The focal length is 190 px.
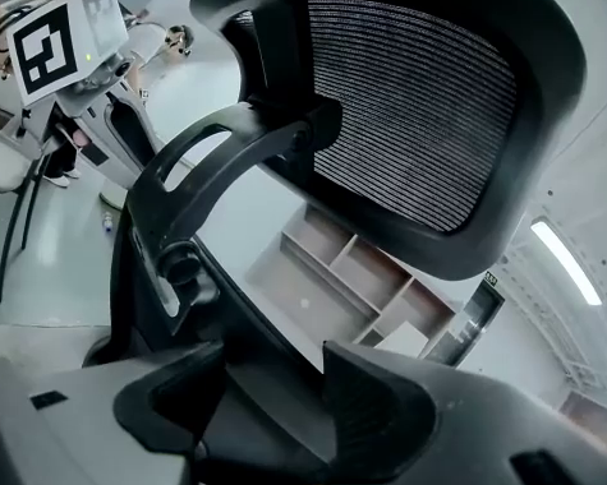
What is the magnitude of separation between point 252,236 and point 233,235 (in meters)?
0.144

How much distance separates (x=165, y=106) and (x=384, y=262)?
3447mm

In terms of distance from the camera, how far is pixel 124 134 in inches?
5.43

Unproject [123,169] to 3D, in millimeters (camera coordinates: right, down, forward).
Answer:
(-164, -72, 127)

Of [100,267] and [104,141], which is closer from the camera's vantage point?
[104,141]

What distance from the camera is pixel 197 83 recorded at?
1.983 meters

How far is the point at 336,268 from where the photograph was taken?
0.923 meters

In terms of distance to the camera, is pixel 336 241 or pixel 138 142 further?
pixel 336 241

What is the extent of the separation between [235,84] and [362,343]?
8.211 ft

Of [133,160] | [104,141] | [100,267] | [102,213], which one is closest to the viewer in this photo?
[104,141]

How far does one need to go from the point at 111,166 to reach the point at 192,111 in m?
2.478

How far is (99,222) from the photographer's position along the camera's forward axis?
92.9cm

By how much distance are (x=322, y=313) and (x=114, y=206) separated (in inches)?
75.20

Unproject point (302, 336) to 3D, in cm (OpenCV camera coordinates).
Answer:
(0.3, 46.5, 90.3)

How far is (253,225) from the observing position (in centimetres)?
115.7

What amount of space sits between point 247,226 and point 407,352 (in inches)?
41.11

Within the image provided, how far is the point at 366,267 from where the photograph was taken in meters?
0.908

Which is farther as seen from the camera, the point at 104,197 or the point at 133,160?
the point at 104,197

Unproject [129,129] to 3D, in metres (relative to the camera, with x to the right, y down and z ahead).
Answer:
(-0.181, -0.127, 0.141)

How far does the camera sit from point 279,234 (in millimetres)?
1009

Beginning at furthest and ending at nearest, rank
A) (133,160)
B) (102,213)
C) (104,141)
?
(102,213) > (133,160) > (104,141)

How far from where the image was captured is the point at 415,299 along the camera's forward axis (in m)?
0.829

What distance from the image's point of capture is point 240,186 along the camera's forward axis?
1.269 metres
